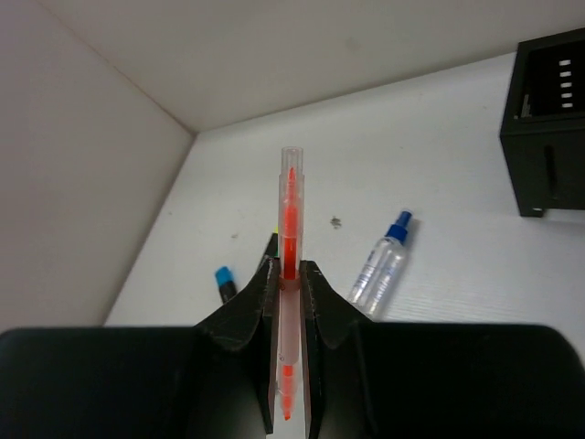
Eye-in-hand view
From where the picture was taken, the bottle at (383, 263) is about 16 inches away.
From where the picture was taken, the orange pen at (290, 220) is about 5 inches away.
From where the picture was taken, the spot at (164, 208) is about 32 inches away.
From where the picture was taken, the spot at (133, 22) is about 25 inches away.
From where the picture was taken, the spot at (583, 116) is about 10 inches away.
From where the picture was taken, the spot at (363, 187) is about 20 inches away.
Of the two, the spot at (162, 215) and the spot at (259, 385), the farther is the spot at (162, 215).
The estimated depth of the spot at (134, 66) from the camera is 30 inches.
